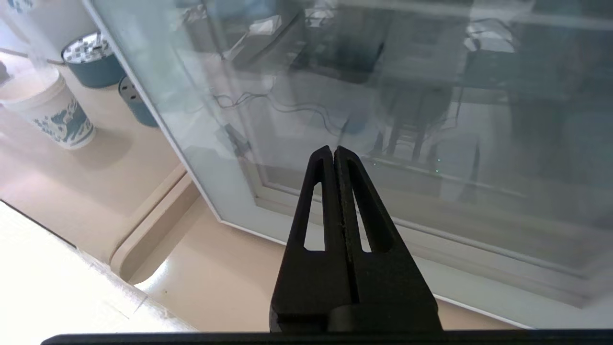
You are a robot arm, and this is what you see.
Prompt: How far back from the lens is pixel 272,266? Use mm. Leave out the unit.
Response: 335

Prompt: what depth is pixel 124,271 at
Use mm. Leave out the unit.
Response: 336

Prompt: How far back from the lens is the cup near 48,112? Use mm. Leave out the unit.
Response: 420

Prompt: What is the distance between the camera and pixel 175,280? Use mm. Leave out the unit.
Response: 338

